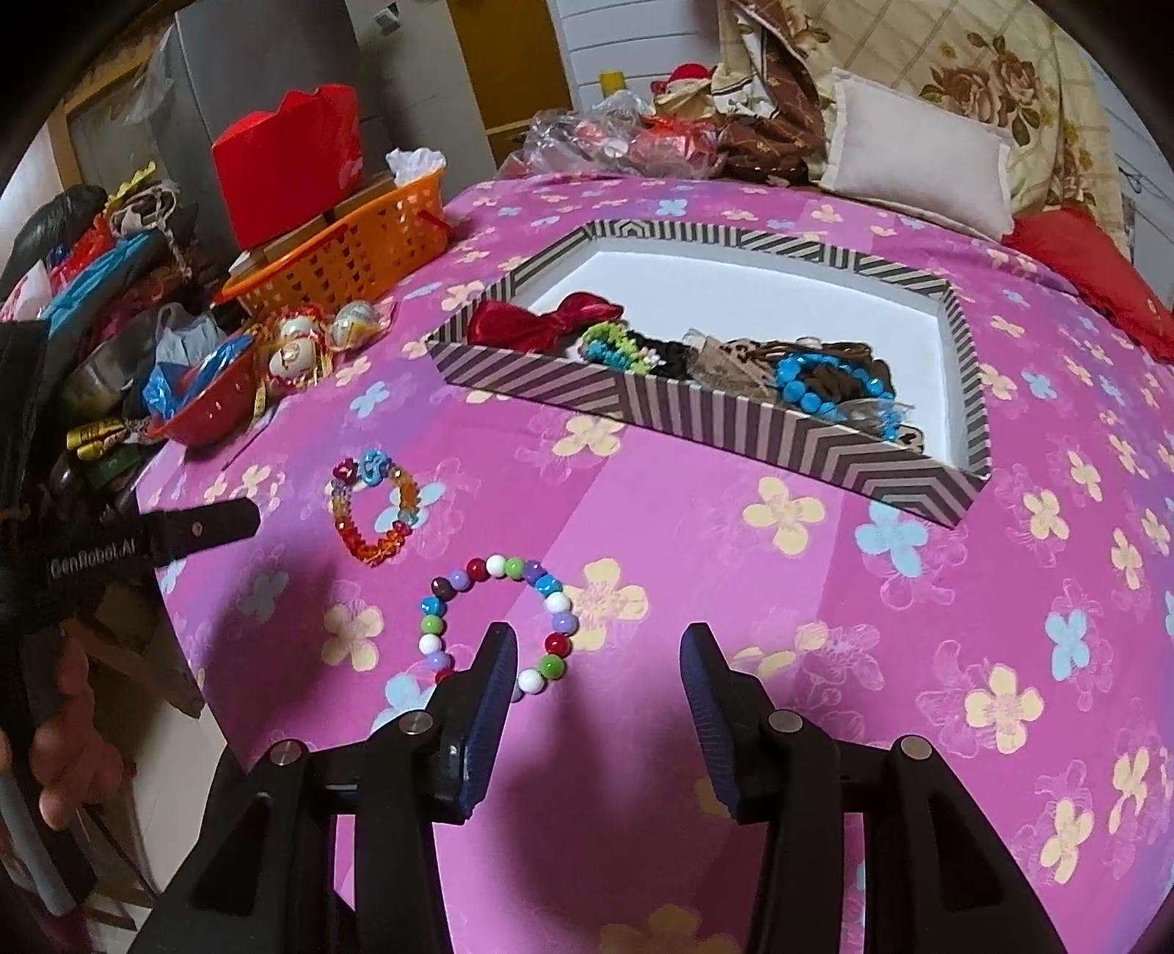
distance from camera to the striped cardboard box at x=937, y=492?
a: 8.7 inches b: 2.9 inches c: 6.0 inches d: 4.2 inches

c

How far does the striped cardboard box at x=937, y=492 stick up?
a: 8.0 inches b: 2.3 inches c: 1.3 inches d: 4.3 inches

c

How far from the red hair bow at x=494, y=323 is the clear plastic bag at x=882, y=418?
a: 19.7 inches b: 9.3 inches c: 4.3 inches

b

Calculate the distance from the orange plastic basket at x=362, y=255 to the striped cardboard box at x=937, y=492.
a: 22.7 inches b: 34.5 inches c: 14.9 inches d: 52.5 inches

a

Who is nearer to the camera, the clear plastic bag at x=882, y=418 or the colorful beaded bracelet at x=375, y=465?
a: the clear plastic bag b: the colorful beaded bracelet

a

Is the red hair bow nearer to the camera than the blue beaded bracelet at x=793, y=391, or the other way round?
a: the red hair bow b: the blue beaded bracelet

b

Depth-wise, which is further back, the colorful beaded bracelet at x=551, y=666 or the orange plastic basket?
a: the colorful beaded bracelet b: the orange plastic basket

b

